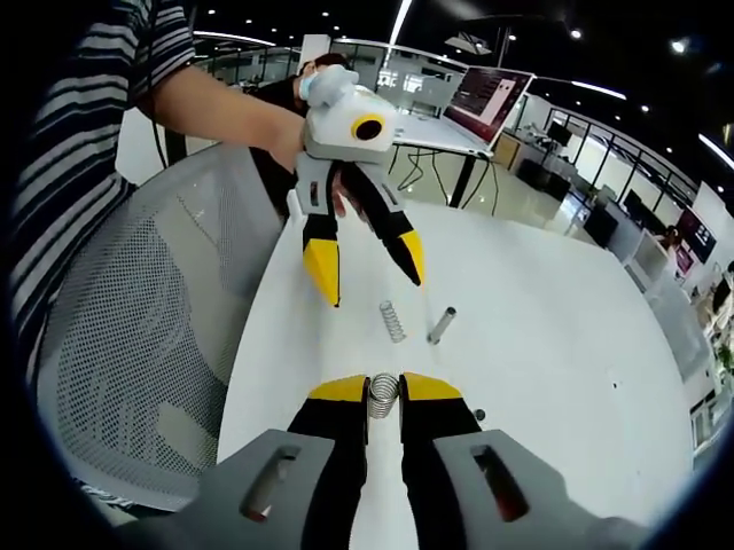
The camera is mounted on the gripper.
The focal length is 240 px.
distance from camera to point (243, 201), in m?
approx. 0.305 m

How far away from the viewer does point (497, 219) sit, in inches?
approx. 22.7 in

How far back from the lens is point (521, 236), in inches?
approx. 21.0 in

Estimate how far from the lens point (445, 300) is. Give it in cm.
approx. 33.1 cm

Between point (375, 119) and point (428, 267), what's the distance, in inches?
approx. 10.1 in

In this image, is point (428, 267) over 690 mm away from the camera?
no

